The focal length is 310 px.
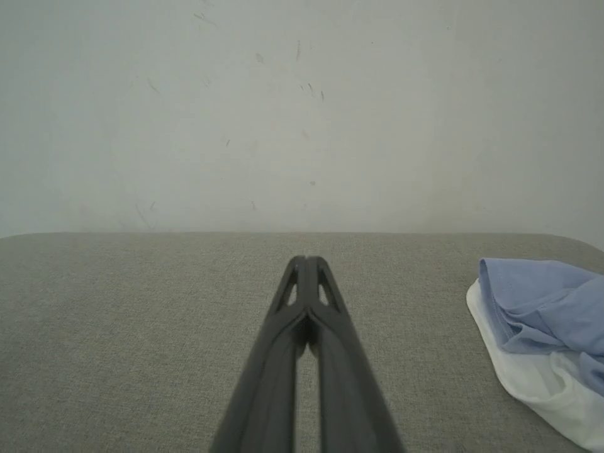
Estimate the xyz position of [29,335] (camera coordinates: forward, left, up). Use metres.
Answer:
(0.316, 0.280, -0.112)

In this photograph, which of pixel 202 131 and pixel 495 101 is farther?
pixel 202 131

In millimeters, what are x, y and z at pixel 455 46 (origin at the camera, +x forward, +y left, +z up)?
(452, -230, 270)

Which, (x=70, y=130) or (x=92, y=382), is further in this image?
(x=70, y=130)

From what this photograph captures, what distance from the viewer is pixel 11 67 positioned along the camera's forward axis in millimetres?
579

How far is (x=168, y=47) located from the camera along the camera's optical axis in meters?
0.518

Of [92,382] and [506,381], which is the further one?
[92,382]

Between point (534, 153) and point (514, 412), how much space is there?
459 mm

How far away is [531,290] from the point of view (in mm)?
282

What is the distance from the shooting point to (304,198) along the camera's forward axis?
0.617 meters

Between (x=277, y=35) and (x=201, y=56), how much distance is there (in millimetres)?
135

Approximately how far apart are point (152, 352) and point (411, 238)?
349mm

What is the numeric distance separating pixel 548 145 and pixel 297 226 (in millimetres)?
468

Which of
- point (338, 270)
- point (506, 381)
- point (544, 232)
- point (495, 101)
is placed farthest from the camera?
point (544, 232)

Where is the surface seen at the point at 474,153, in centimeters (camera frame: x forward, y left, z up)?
(52.3, -29.6, 12.5)

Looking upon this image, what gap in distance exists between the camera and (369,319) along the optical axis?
11.80 inches

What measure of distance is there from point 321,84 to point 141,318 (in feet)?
1.397

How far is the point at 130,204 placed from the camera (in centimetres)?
69.3

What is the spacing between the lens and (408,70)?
1.568 ft

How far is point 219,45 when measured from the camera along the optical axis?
50.4 cm

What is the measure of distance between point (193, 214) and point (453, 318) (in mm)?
556

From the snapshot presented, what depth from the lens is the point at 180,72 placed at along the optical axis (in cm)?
53.5

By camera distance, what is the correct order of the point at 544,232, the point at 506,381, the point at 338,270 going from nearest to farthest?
the point at 506,381
the point at 338,270
the point at 544,232
